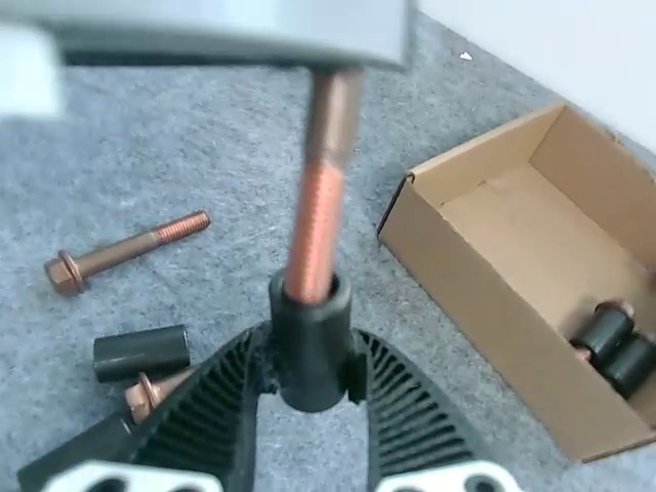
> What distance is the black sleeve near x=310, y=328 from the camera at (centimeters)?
Approx. 9.7 centimetres.
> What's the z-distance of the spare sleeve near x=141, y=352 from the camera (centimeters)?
Approx. 18.1 centimetres.
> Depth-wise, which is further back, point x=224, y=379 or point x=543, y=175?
Point x=543, y=175.
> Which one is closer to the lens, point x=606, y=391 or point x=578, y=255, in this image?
Point x=606, y=391.
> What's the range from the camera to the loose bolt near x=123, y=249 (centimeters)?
Approx. 20.9 centimetres.
